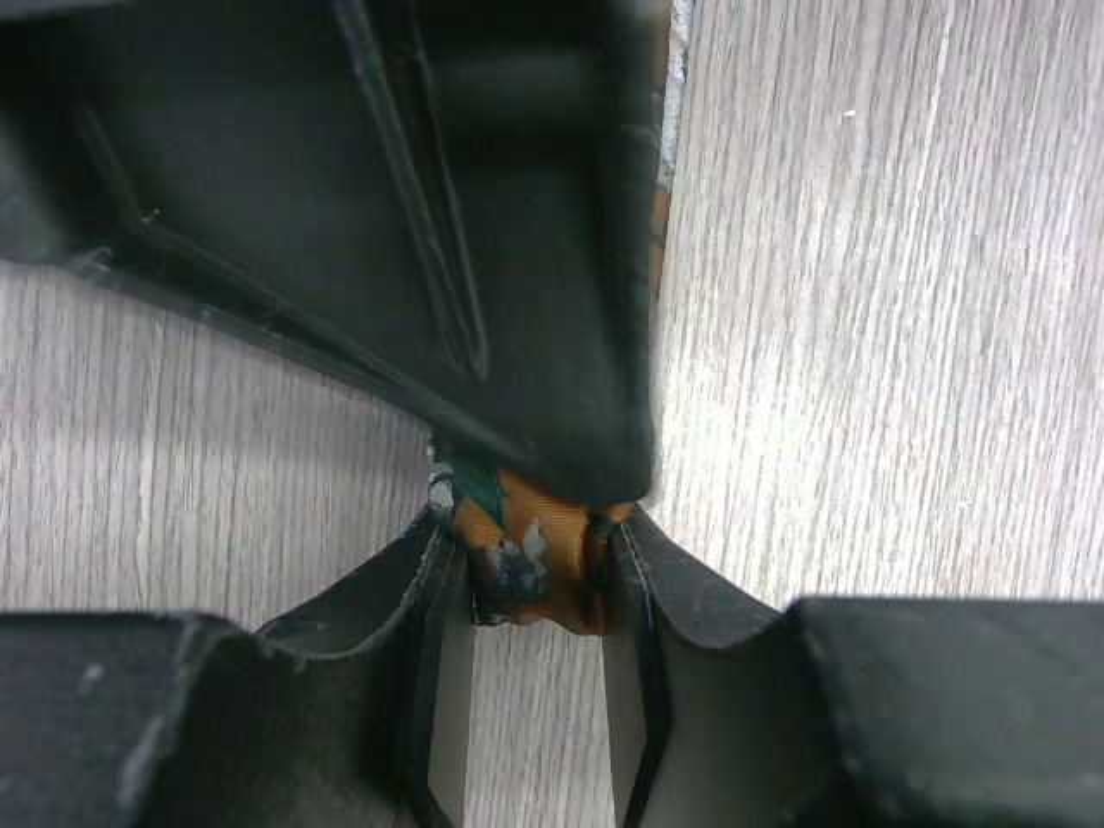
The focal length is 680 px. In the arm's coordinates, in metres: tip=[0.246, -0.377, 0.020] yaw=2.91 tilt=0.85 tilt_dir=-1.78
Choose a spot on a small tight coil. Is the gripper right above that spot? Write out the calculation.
Small tight coil: at (526, 556)
Spot straight below the gripper: (538, 500)
Gap right in the image ≈ -0.001 m
Gap up in the image ≈ -0.003 m
Image right, in the arm's axes = (cos(yaw), sin(yaw)) = (cos(2.91), sin(2.91)) = (-0.973, 0.230)
Image up, in the arm's axes = (-sin(yaw), cos(yaw)) = (-0.230, -0.973)
Move = gap right × image right + gap up × image up = -0.001 × (-0.973, 0.230) + (-0.003) × (-0.230, -0.973) = (0.002, 0.003) m
Target = tip + move = (0.246, -0.377) + (0.002, 0.003) = (0.248, -0.374) m
Distance to move = √(0.002² + 0.003²) = 0.004 m
Lined up (within 0.02 m)? 0.004 < 0.02, so yes
